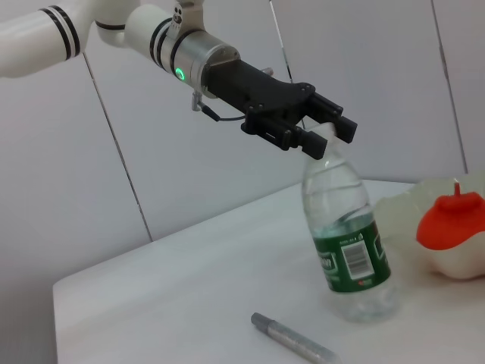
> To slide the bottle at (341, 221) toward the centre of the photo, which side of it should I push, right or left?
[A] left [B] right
[B]
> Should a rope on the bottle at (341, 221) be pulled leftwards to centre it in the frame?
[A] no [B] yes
[B]
